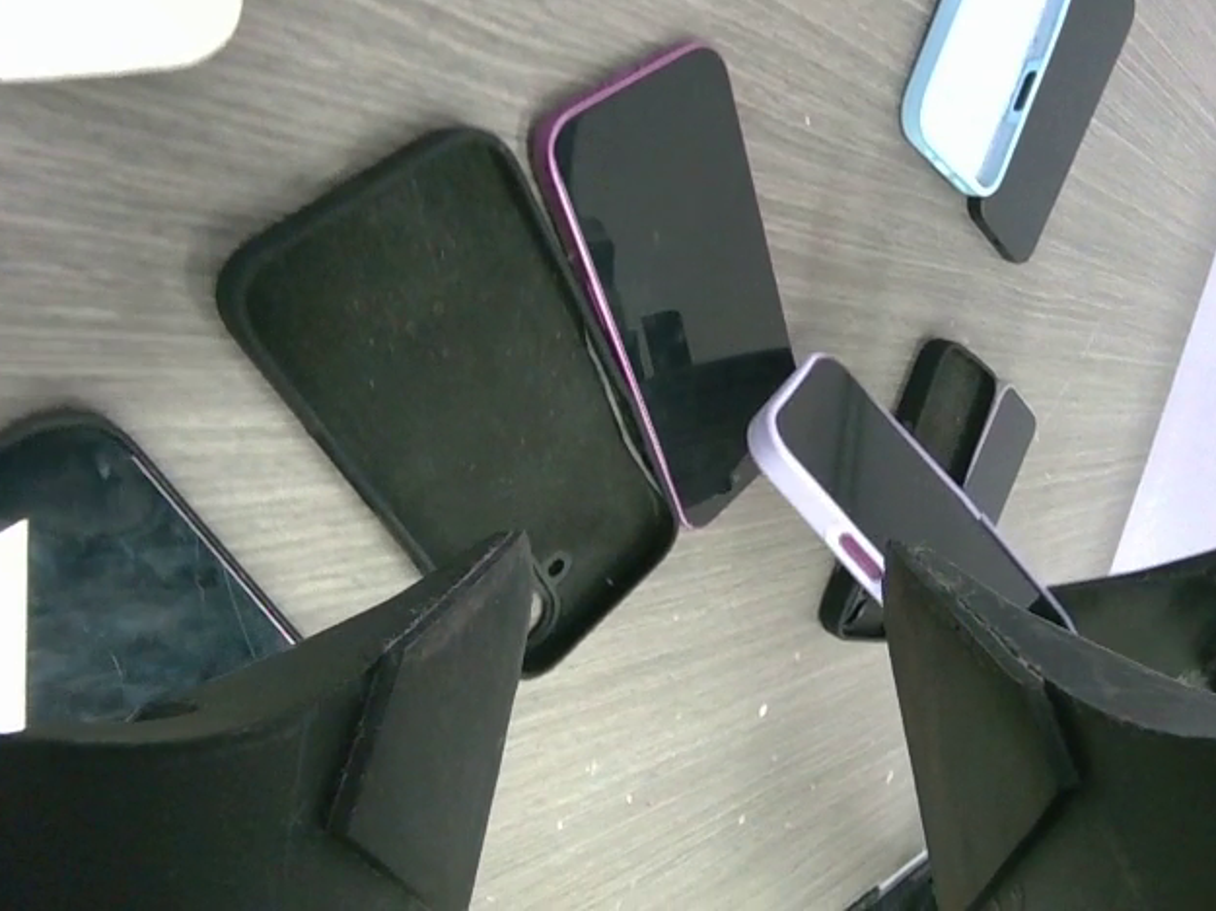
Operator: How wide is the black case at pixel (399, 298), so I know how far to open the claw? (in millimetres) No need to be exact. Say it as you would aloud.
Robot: seventy-seven millimetres
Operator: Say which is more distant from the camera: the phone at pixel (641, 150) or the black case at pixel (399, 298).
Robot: the phone
